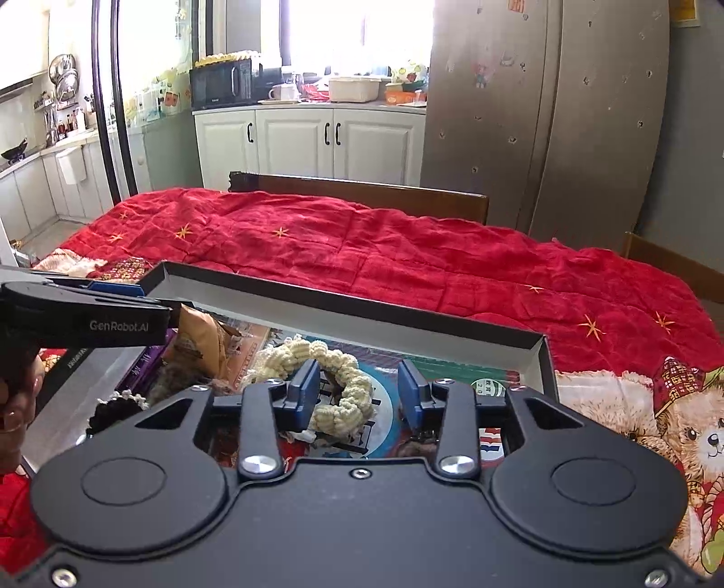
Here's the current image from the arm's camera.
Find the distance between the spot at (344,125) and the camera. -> 1.484 m
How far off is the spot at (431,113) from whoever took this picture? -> 1.039 m
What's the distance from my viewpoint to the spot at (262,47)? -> 1.645 m
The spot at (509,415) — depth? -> 0.077 m
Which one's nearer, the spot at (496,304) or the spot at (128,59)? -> The spot at (496,304)
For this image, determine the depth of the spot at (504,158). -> 1.047 m
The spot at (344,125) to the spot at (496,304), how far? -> 1.438 m
